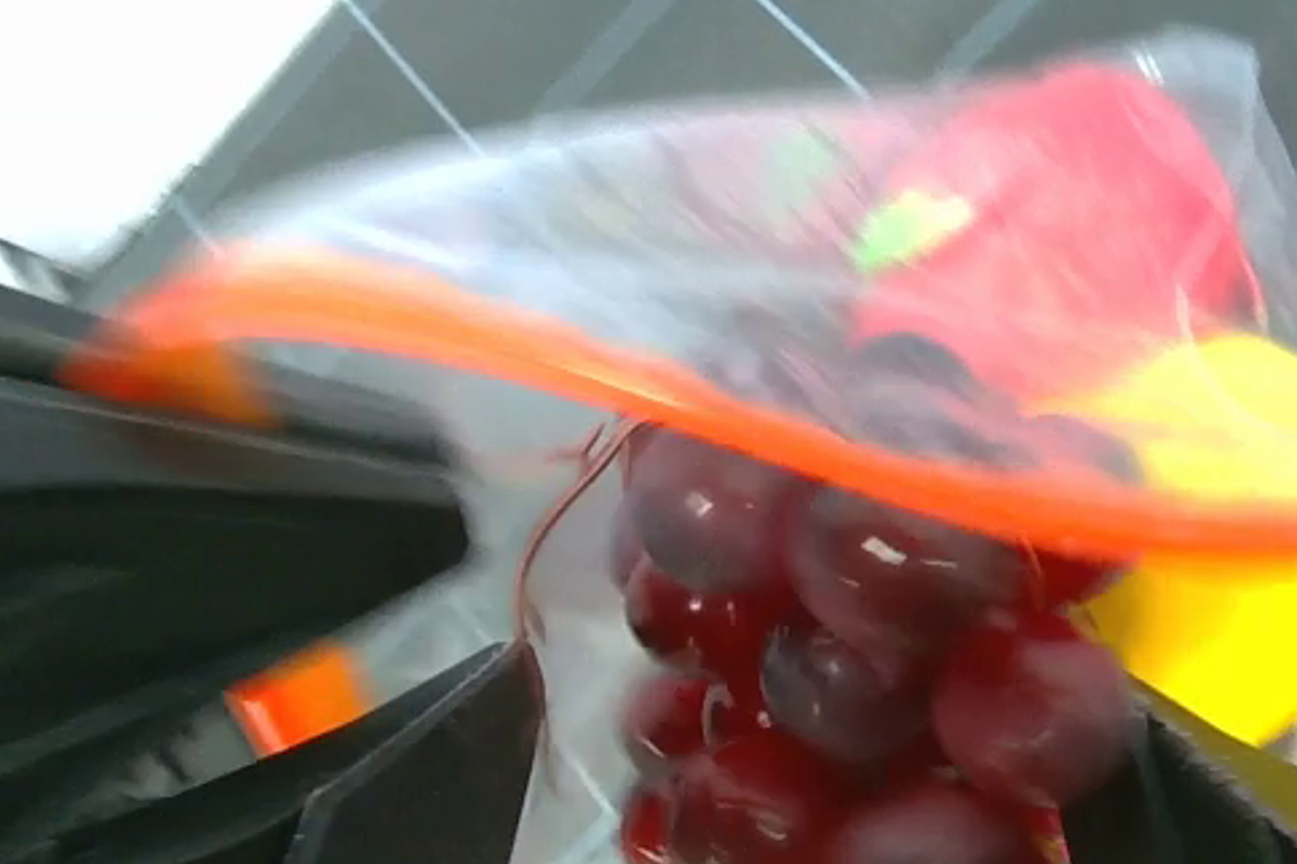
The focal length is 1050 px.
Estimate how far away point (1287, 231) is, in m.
0.292
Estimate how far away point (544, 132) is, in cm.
37.5
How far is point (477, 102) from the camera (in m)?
0.386
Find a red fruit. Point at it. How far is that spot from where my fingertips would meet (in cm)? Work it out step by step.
Where the fingertips would meet: at (786, 676), depth: about 14.9 cm
Red fruit: at (1030, 696), depth: about 10.2 cm
Forward = object depth - fingertip depth = 10.2 - 14.9 = -4.7 cm
Right of the fingertips: about 2.5 cm
Down from the fingertips: about -0.4 cm
Total distance = sqrt(forward^2 + right^2 + down^2) = sqrt((-4.7)^2 + 2.5^2 + (-0.4)^2) = 5.3 cm
